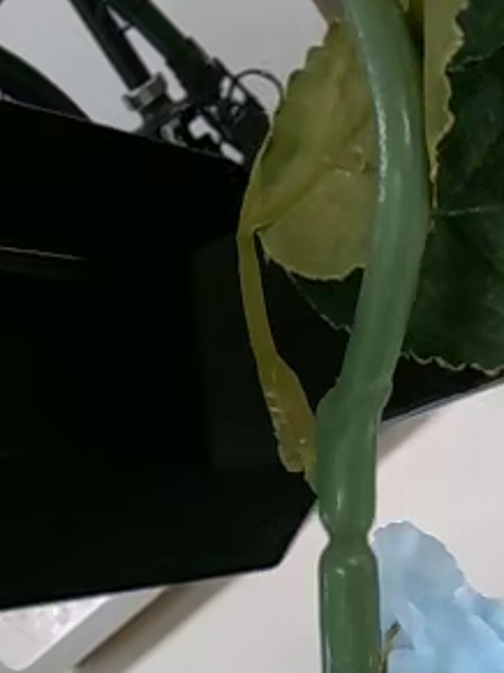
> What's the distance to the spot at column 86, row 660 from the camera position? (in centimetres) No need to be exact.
61 centimetres
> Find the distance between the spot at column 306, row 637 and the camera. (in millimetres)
473 millimetres
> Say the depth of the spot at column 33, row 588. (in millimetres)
111 millimetres
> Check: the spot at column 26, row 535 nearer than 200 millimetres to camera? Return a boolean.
true
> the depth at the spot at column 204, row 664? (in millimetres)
512 millimetres
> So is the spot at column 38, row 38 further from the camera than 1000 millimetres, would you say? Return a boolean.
true
